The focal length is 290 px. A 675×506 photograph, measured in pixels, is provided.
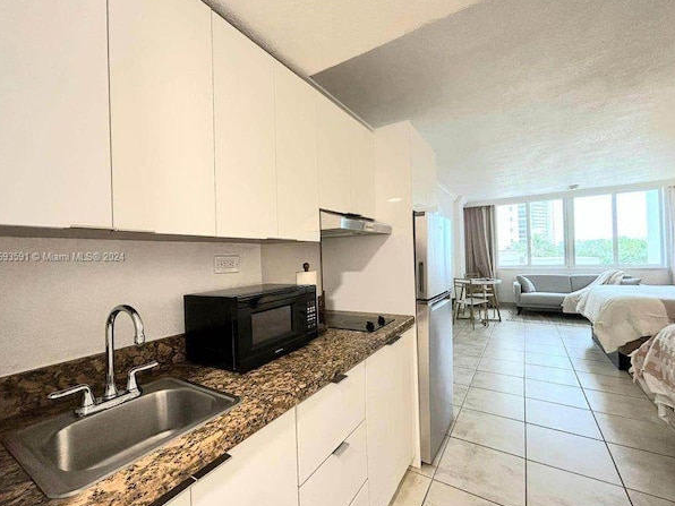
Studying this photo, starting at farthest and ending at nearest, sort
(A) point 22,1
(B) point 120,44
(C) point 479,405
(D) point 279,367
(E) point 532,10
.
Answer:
(C) point 479,405
(E) point 532,10
(D) point 279,367
(B) point 120,44
(A) point 22,1

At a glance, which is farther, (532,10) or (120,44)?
(532,10)

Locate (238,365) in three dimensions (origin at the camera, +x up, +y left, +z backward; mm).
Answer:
(-396, 348, -1038)

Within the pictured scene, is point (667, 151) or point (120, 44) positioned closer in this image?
point (120, 44)

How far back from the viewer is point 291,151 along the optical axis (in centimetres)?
130

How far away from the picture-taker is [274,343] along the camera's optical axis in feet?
3.86

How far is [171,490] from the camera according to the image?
1.92 ft

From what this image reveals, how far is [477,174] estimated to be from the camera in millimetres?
4499

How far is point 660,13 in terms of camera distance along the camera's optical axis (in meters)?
1.41

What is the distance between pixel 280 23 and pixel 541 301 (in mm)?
6231

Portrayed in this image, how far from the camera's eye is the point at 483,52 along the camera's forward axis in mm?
1632

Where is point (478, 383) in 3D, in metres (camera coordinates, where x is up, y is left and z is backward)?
(-1.29, -1.40, -2.88)

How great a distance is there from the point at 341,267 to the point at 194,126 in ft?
4.20

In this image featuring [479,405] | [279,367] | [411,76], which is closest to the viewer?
[279,367]

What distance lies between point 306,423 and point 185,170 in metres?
0.88

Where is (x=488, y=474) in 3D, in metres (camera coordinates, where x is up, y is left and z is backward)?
(-1.30, -0.89, -1.70)

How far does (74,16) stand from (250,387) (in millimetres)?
1053

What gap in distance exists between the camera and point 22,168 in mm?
623

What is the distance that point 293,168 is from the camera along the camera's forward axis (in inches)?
51.5

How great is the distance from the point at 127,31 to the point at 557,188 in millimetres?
6915

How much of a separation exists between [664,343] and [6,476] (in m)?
3.04

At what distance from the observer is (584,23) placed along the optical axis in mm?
1449

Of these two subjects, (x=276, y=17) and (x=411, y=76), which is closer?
(x=276, y=17)
